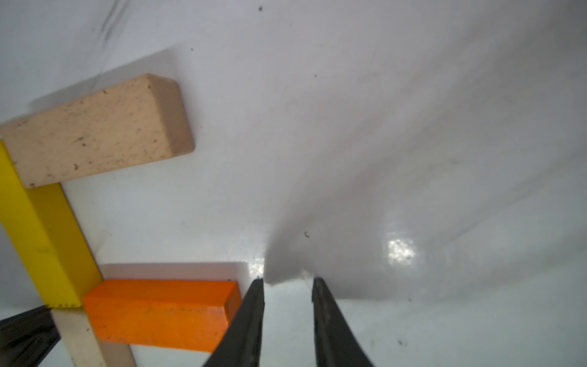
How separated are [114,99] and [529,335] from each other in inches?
7.14

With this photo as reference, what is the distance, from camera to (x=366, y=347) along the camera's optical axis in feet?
0.324

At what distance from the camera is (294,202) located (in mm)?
87

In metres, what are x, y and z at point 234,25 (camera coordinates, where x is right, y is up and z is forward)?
(-0.019, 0.050, 0.074)

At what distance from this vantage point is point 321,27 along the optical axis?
0.069 m

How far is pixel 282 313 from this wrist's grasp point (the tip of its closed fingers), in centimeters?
1.7

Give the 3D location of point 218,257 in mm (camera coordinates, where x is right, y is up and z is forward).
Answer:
(-34, -38, 103)

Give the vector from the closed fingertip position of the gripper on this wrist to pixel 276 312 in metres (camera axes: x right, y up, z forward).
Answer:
(-0.006, -0.014, 0.009)

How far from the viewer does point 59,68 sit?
0.093m

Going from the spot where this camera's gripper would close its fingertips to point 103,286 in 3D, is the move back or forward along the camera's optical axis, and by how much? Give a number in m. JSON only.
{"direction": "forward", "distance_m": 0.021}

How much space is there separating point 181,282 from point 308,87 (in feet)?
0.363

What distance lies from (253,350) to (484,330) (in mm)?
95

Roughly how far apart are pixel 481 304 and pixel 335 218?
0.066m

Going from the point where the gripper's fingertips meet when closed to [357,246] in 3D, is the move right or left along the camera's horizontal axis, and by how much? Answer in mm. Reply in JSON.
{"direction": "right", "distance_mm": 30}

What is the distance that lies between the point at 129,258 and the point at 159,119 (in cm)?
8.6

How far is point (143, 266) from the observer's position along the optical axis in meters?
0.114

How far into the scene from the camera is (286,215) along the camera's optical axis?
0.294 ft

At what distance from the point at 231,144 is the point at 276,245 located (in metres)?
0.047

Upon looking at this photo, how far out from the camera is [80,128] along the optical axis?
0.269 ft

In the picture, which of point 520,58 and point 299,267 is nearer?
point 520,58

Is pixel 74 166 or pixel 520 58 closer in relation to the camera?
pixel 520 58

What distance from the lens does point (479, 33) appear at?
6.2 cm

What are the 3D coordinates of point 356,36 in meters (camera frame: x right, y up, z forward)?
(0.023, 0.043, 0.068)

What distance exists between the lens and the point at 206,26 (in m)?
0.076
